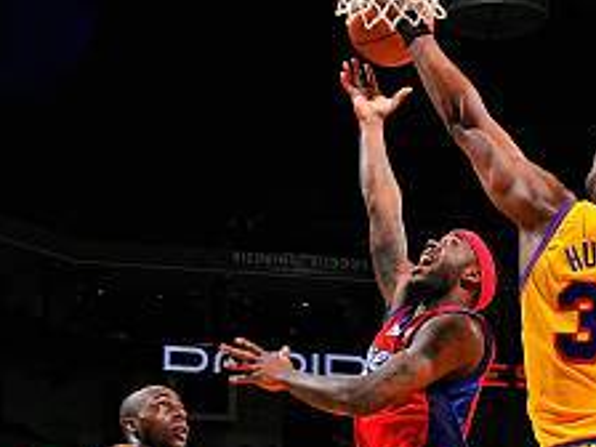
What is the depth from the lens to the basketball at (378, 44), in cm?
630.1
